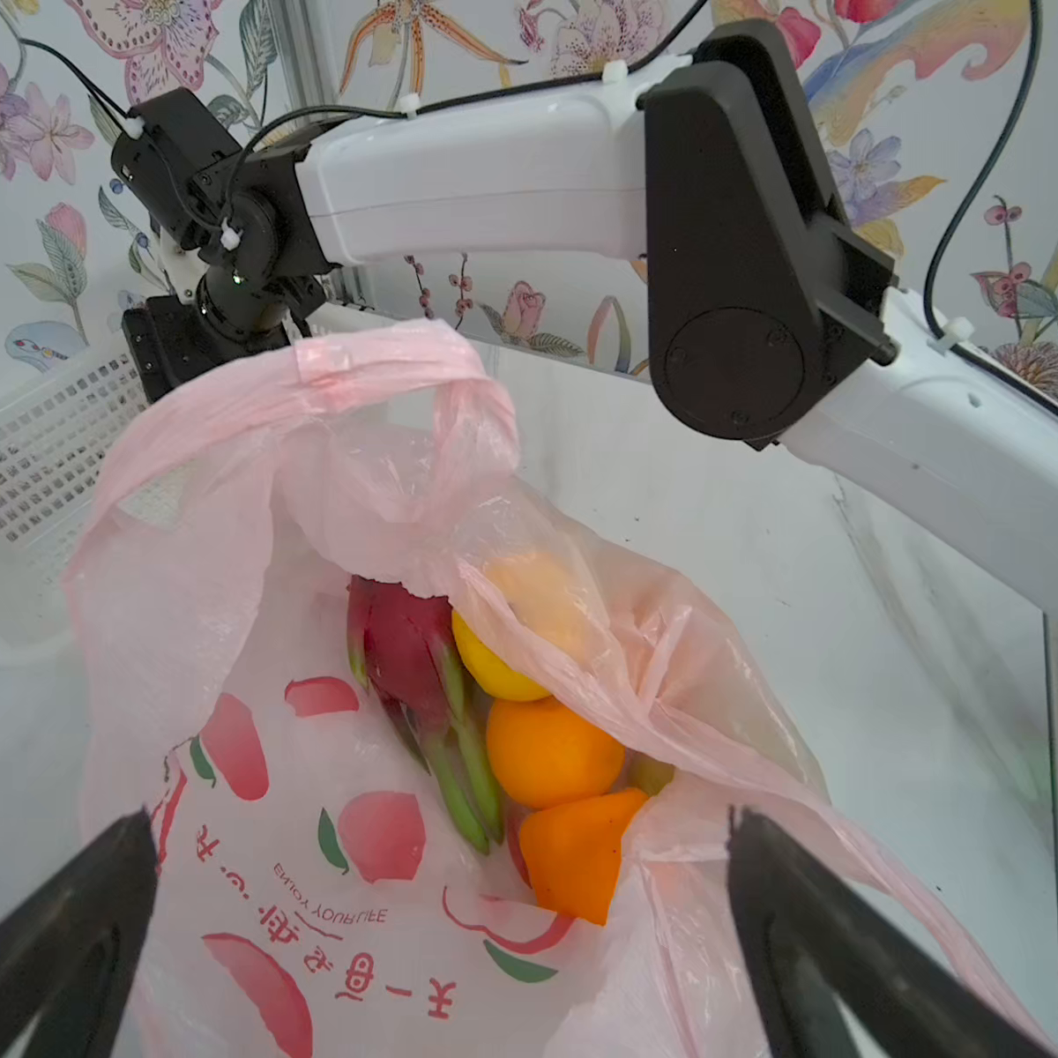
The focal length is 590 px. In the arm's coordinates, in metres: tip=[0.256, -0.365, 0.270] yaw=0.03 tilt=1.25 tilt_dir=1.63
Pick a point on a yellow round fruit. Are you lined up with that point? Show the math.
Yellow round fruit: pixel (497, 667)
Spot straight below the gripper: (491, 1017)
Gap right in the picture ≈ 0.012 m
Gap up in the picture ≈ 0.128 m
Picture right, in the arm's axes = (cos(yaw), sin(yaw)) = (cos(0.03), sin(0.03)) = (1.000, 0.030)
Picture up, in the arm's axes = (-sin(yaw), cos(yaw)) = (-0.030, 1.000)
Move = gap right · picture right + gap up · picture up = 0.012 · (1.000, 0.030) + 0.128 · (-0.030, 1.000) = (0.008, 0.128) m
Target = tip + move = (0.256, -0.365) + (0.008, 0.128) = (0.264, -0.237) m
Distance to move = √(0.008² + 0.128²) = 0.128 m
Lined up (within 0.02 m)? 0.128 ≥ 0.02, so no
